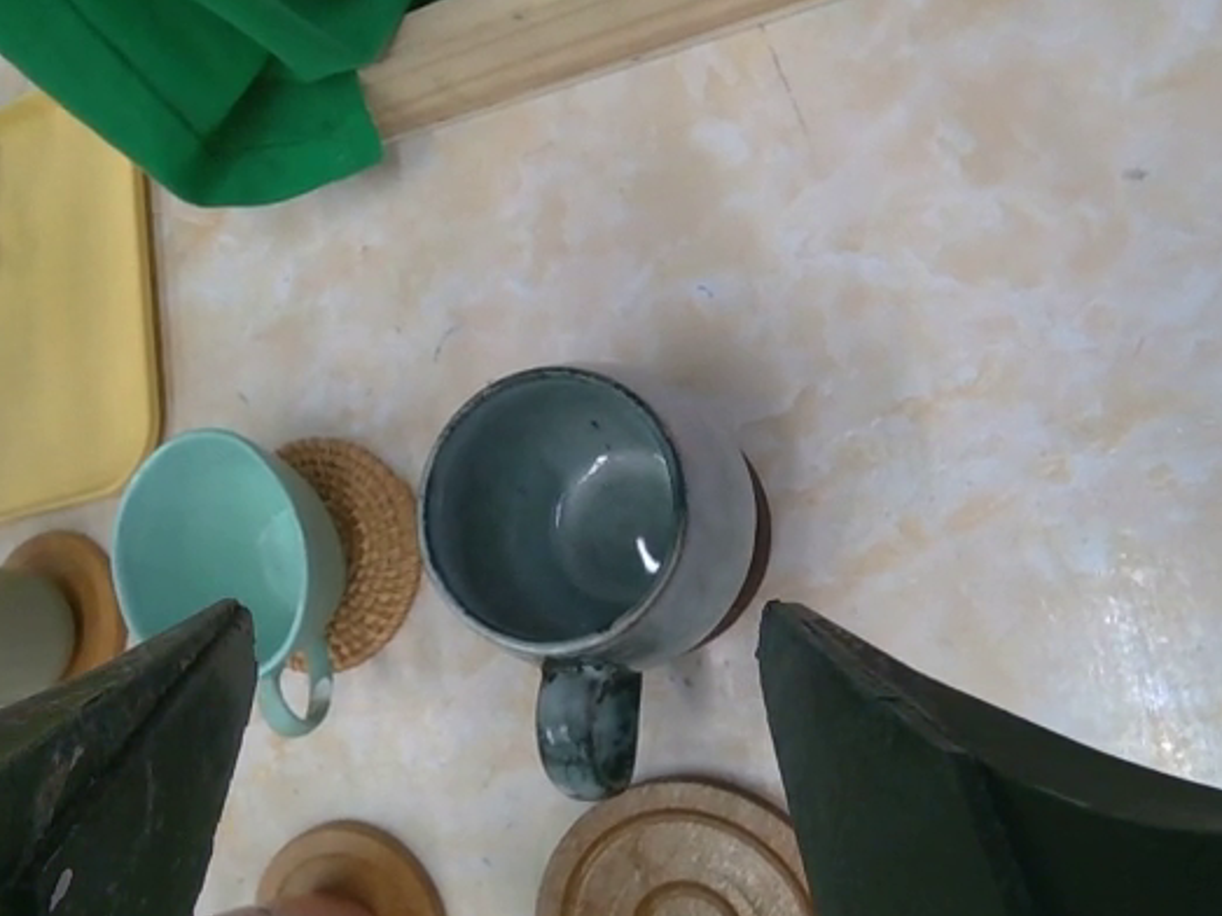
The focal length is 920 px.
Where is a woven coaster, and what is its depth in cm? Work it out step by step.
Pixel: (370, 505)
Edge pixels: (337, 441), (387, 638)
Span in pixels = sqrt((387 - 337)**2 + (638 - 441)**2) = 203 px
Real span ~ 8.5 cm
Distance from the camera = focal length * real span / span in pixels = 920 * 8.5 / 203 = 38.5 cm
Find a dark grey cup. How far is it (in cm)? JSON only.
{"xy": [587, 508], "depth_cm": 33.2}
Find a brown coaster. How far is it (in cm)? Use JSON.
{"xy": [358, 863], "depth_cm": 35.9}
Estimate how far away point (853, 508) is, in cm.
30.9
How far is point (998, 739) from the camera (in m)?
0.09
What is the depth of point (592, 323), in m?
0.35
